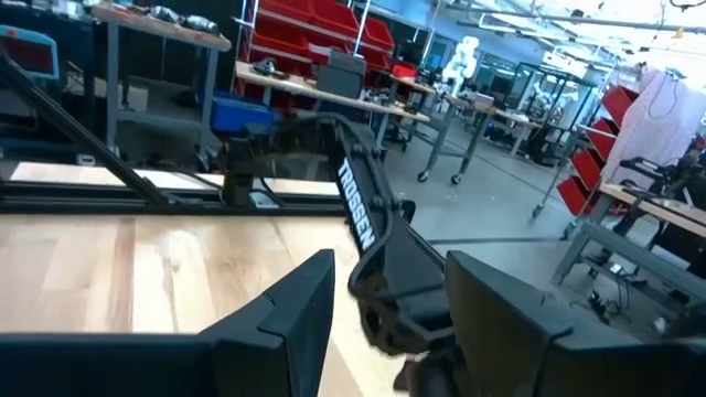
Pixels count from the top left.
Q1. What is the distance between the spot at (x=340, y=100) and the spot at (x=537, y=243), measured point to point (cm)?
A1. Taking depth into account, the spot at (x=340, y=100) and the spot at (x=537, y=243) are 231.2cm apart.

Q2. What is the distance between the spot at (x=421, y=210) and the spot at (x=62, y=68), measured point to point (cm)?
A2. Taking depth into account, the spot at (x=421, y=210) and the spot at (x=62, y=68) are 281.2cm apart.

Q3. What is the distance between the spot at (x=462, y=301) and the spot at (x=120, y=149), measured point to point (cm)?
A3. Taking depth into account, the spot at (x=462, y=301) and the spot at (x=120, y=149) are 302.1cm apart.

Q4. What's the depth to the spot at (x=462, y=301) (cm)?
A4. Relative to the camera, the spot at (x=462, y=301) sits at a depth of 9.0cm.

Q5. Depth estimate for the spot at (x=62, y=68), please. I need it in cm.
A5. Seen from the camera, the spot at (x=62, y=68) lies at a depth of 209.7cm.

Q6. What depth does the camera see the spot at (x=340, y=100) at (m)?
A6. The spot at (x=340, y=100) is at a depth of 3.120m.

